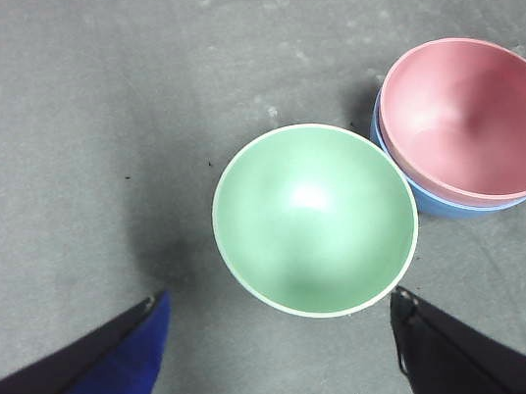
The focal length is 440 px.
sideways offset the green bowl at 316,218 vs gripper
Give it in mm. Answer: 31 mm right
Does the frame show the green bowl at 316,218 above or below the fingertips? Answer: above
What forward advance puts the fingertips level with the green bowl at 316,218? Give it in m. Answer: 0.251 m
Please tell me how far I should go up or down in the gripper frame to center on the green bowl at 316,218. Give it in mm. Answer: 70 mm down
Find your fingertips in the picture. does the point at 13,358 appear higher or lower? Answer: lower
